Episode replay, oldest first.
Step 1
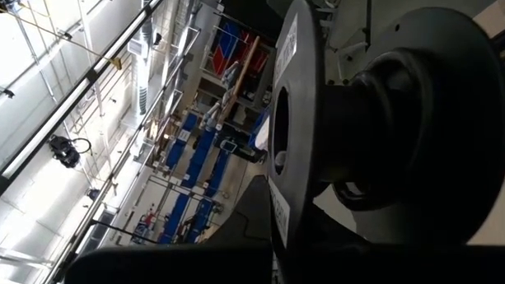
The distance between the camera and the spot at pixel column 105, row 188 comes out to 4.81 m.
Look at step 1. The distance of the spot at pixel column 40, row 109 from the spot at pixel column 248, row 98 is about 2.68 m.
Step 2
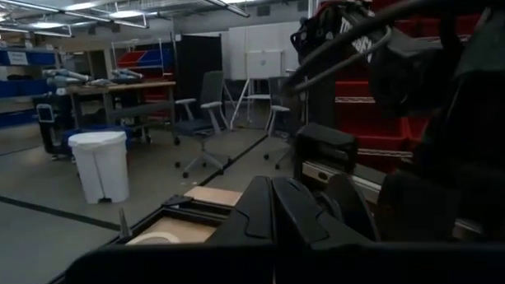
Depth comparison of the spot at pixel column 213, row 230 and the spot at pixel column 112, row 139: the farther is the spot at pixel column 112, row 139.
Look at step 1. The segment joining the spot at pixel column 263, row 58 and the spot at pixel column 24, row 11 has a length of 2.69 m.
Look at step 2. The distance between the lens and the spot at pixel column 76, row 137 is 2.32 m.
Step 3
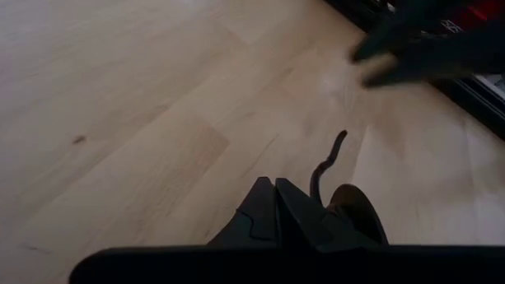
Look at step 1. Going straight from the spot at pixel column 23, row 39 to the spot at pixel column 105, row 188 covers 2.87 m.
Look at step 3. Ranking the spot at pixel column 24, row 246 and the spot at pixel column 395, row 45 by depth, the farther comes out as the spot at pixel column 395, row 45.
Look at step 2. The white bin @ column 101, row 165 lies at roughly 2.27 m from the camera.
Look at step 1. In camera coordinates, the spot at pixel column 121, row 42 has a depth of 3.05 m.
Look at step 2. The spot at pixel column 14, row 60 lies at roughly 4.29 m from the camera.
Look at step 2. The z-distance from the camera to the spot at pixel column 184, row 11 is 5.37 m.
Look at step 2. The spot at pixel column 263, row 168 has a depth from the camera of 3.09 m.
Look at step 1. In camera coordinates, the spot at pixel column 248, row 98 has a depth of 3.74 m.
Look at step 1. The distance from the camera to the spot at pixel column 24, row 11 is 2.59 m.
